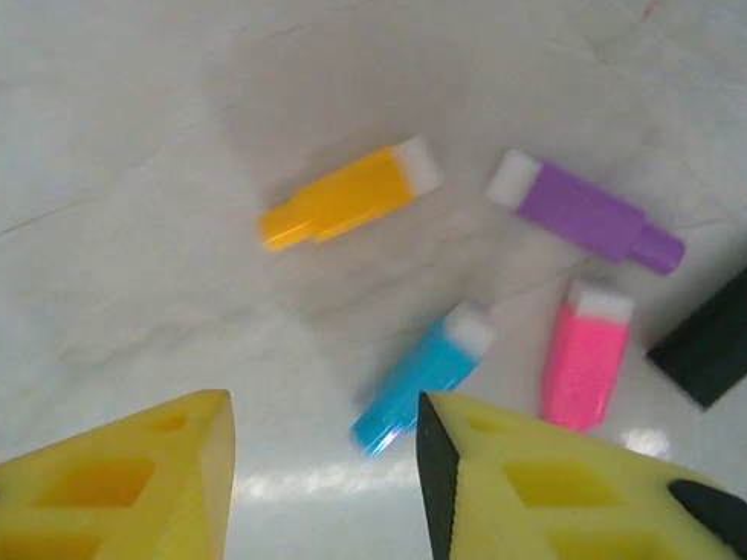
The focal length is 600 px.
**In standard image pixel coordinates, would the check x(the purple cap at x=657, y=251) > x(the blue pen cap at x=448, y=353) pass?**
yes

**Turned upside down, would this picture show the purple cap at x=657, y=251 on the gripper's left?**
yes

